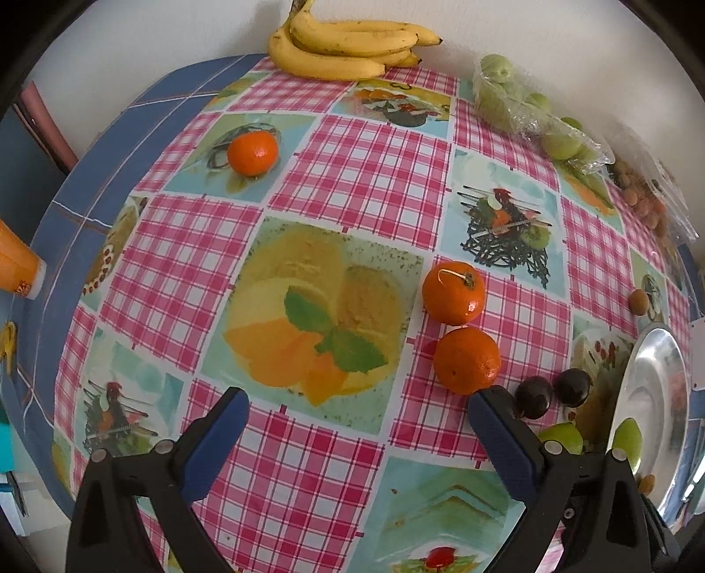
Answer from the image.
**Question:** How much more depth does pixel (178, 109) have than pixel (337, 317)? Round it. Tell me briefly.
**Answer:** The gap is 7 cm.

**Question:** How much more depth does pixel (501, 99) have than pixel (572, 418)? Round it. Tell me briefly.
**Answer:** The gap is 3 cm.

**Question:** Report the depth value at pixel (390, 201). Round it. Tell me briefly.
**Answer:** Maybe 19 cm.

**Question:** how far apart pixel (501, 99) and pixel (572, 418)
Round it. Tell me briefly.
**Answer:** Around 29 cm, point to point.

